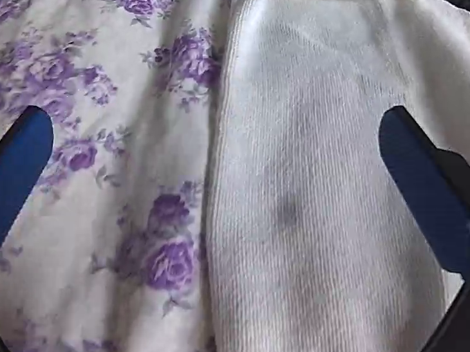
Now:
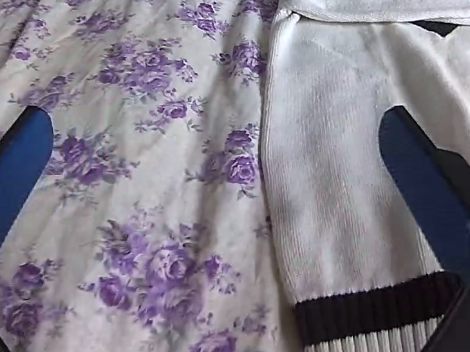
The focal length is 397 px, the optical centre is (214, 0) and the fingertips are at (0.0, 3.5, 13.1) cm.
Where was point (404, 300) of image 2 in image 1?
out of view
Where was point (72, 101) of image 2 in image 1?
out of view
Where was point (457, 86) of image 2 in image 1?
out of view
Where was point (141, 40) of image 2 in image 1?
[43, 36]
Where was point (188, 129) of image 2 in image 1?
[99, 183]
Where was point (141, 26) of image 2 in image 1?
[48, 12]
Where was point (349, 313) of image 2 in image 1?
out of view
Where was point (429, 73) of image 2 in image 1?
[467, 79]
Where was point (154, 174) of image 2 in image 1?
[44, 266]
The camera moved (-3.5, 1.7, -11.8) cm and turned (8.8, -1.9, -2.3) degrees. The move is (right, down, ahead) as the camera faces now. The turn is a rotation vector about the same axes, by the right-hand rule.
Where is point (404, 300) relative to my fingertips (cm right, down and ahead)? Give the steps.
Same point in image 1: out of view, so can't triangulate
Depth ≈ 13.9 cm
Right of the camera ≈ 9.5 cm
Down from the camera ≈ 15.1 cm
From the fingertips = (right, down, depth) - fingertips = (9.5, 15.1, 13.9) - (0.0, 3.5, 13.1) = (9.5, 11.6, 0.8) cm
Is that point where the fingertips would close? no
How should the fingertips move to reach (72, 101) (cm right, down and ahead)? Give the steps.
Same point in image 1: out of view, so can't triangulate
Depth ≈ 27.9 cm
Right of the camera ≈ -10.7 cm
Down from the camera ≈ 7.6 cm
From the fingertips = (right, down, depth) - fingertips = (-10.7, 7.6, 27.9) - (0.0, 3.5, 13.1) = (-10.7, 4.1, 14.8) cm
Is that point where the fingertips would close? no
